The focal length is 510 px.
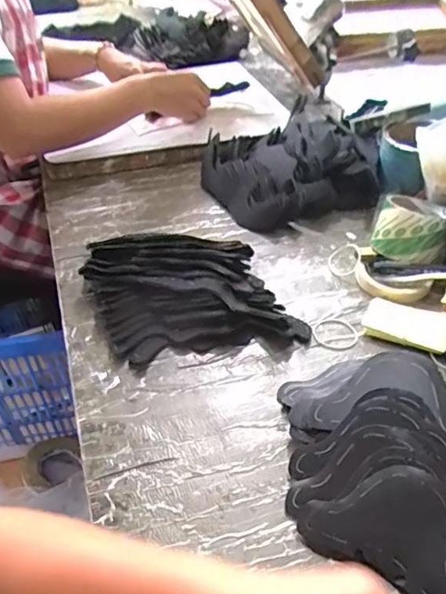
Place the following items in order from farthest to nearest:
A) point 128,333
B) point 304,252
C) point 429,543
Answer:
point 304,252 → point 128,333 → point 429,543

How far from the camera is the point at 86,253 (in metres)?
0.679

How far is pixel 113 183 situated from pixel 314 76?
0.386 m

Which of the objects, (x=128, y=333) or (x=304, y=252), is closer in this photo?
(x=128, y=333)

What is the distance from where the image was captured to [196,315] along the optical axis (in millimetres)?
576

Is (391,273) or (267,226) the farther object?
(267,226)

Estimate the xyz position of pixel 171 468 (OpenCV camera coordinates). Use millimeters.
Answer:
(-46, 155, 449)

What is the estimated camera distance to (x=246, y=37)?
1.216 m

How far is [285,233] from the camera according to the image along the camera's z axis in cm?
73.1

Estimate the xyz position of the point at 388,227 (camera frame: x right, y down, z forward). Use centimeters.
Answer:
(20.3, -8.4, 64.2)

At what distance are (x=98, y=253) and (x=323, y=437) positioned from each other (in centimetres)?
35.4

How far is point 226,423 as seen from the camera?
490mm

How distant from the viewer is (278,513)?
41.7cm

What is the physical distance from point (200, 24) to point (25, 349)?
0.802 metres

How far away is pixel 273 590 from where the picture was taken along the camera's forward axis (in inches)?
10.83

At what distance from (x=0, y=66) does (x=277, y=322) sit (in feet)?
1.632

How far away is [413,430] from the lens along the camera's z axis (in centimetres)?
42.3

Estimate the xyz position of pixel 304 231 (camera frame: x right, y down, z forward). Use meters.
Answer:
(0.115, -0.091, 0.735)

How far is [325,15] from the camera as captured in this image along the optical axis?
913mm

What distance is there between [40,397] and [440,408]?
70.2 centimetres

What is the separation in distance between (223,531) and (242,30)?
1154mm

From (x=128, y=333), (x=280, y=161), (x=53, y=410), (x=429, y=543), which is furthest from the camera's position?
(x=53, y=410)

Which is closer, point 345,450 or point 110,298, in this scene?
point 345,450
